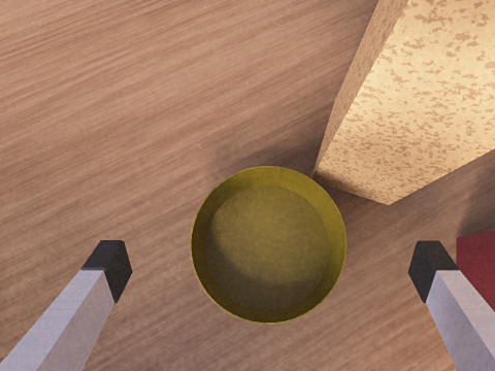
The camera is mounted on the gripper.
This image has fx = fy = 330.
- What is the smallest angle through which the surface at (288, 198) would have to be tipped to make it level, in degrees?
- Approximately 0 degrees
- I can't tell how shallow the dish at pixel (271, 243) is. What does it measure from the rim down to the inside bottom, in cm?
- Approximately 3.0 centimeters
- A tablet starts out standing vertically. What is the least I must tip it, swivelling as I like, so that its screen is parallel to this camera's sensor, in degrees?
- Approximately 75 degrees
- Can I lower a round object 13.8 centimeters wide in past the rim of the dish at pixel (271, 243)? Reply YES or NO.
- NO
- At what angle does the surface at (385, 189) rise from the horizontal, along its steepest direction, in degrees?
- Approximately 90 degrees
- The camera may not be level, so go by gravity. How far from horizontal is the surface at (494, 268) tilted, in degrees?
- Approximately 90 degrees
